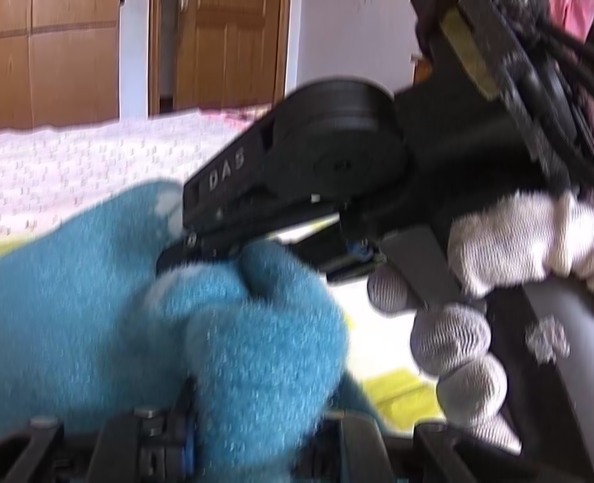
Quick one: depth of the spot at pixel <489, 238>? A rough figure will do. About 5 inches.
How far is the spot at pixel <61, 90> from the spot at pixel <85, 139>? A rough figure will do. About 54 inches.
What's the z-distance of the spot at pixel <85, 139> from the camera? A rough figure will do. About 33 inches.
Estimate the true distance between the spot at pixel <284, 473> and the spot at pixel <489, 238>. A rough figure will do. About 3 inches.
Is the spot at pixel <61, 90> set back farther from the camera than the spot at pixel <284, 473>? Yes.
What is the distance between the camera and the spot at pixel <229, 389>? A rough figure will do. About 4 inches.
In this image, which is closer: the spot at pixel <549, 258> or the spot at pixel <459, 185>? The spot at pixel <549, 258>.
